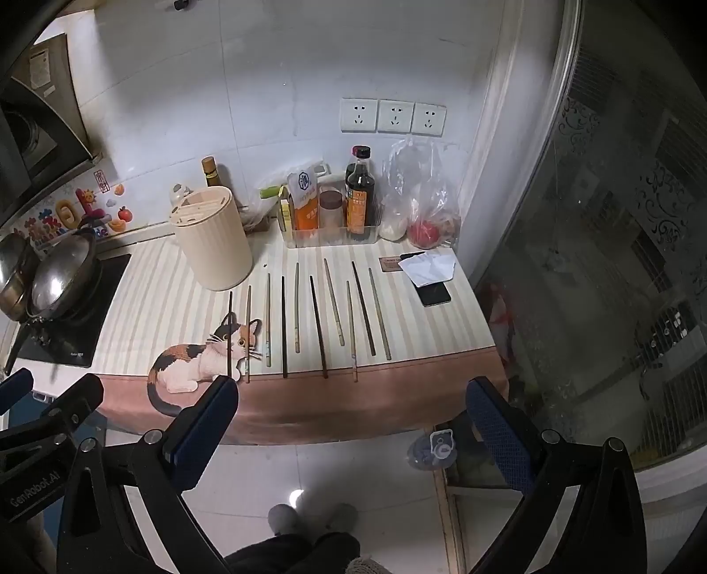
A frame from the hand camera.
Distance from camera: which is greater, the striped cat-print mat at (442, 327) or the cream cylindrical utensil holder at (213, 239)? The striped cat-print mat
Say the depth of point (322, 466). In centimeters, please. Approximately 98.3 centimetres
Distance between the striped cat-print mat at (442, 327) and the cream cylindrical utensil holder at (213, 239) please
In centimeters, please. Approximately 49.9 centimetres
Depth estimate for point (454, 348), please. In centimeters, please. Approximately 52.8 centimetres
need distance point (322, 466) to point (486, 432)
In centimeters, please. Approximately 112.5 centimetres
Depth-wise, how much farther is point (421, 157) than point (486, 432) in centimeters? Approximately 45.1 centimetres
Please verify whether the lens is less than 110 centimetres from point (491, 107). True or false? True
Which of the two, point (434, 254) or point (259, 84), is further from the camera? Point (434, 254)
